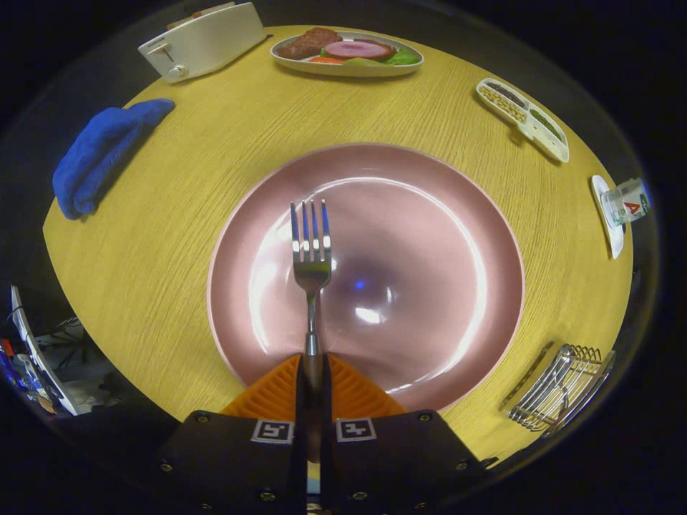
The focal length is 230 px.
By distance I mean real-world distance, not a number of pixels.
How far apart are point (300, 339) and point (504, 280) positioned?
0.15 m

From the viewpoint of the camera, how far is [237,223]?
5.04 inches

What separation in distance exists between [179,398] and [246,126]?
29.0 centimetres

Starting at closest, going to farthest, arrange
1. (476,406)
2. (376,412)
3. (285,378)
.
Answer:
1. (376,412)
2. (285,378)
3. (476,406)

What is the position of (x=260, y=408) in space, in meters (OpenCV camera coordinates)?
(-0.032, 0.073, 0.074)

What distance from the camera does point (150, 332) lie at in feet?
0.46

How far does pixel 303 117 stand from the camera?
0.17m

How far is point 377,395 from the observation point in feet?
0.29

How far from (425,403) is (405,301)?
80mm

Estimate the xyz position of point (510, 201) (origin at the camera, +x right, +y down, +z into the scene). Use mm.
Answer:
(151, -58, 165)

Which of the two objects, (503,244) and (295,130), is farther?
(295,130)

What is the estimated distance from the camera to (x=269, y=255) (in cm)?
14.4

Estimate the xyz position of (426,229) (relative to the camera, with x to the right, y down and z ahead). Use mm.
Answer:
(56, -21, 151)

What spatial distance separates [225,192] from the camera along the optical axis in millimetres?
160

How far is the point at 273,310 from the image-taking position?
14.0 cm

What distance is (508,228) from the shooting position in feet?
0.44

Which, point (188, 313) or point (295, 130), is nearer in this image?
point (188, 313)

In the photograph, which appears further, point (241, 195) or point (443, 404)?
point (241, 195)

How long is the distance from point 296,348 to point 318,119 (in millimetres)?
211

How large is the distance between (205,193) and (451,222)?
7.47 inches

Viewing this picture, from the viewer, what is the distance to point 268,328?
13.7cm

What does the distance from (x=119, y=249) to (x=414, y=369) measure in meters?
0.28

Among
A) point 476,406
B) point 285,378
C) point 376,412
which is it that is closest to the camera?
point 376,412
